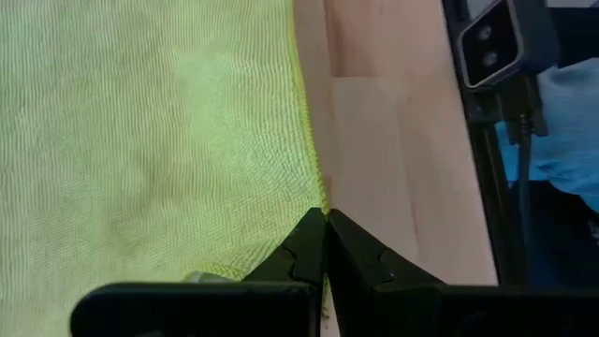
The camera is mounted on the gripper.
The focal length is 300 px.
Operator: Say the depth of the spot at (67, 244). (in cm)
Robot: Close to 14.7cm.
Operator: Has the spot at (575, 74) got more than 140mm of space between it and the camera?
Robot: yes
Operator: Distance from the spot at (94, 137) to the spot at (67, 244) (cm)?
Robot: I get 5.5cm.
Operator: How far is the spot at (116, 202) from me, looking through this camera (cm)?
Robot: The spot at (116, 202) sits about 15.3cm away.
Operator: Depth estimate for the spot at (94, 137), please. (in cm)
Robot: Its depth is about 15.7cm.
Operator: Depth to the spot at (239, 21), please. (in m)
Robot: Around 0.175m.
